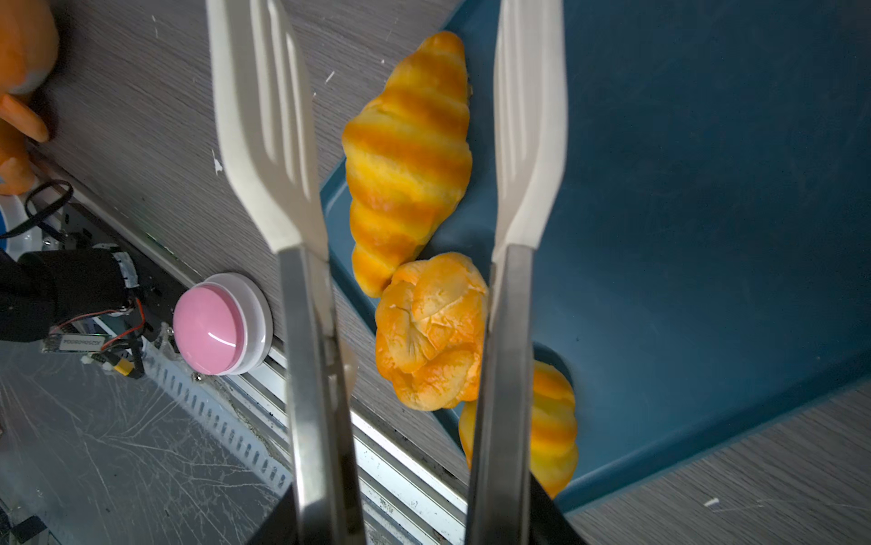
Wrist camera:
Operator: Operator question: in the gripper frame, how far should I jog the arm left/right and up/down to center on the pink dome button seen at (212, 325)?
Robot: left by 16.1cm, down by 5.7cm
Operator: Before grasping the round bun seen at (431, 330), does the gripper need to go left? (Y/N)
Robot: N
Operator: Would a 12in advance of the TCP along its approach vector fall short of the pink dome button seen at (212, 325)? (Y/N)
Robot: N
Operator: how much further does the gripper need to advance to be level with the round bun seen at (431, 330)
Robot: 8.0cm
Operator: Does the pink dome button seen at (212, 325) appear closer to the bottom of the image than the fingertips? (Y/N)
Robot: N
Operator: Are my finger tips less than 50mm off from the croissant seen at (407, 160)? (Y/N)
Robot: N
